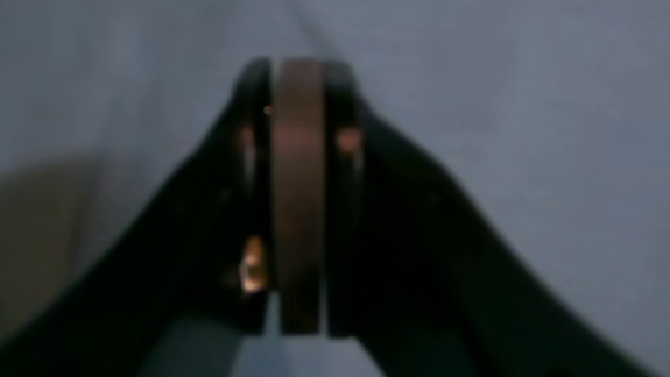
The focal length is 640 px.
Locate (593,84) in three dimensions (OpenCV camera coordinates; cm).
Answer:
(7.2, -3.0, 18.0)

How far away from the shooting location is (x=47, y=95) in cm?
18.2

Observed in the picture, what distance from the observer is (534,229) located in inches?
7.08

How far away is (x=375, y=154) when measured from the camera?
9.0cm

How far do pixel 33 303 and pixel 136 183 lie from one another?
0.145 feet

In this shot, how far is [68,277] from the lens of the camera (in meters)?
0.180

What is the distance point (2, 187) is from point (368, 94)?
0.356ft

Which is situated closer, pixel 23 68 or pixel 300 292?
pixel 300 292

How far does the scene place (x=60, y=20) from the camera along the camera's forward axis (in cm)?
18.2

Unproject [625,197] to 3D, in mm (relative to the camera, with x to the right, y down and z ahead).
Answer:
(80, 2, 180)

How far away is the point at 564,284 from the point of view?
18.0 centimetres

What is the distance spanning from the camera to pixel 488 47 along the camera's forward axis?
18.1cm

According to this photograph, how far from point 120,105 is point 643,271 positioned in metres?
0.154

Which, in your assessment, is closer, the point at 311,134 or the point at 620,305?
the point at 311,134

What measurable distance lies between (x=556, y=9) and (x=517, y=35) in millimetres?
13

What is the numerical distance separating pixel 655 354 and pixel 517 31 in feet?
0.313

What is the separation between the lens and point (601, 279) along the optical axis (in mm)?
179

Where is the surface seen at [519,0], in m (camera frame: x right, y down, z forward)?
(0.052, -0.054, 0.181)

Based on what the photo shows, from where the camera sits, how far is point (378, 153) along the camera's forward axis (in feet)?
0.296

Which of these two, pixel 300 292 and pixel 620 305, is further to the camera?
pixel 620 305
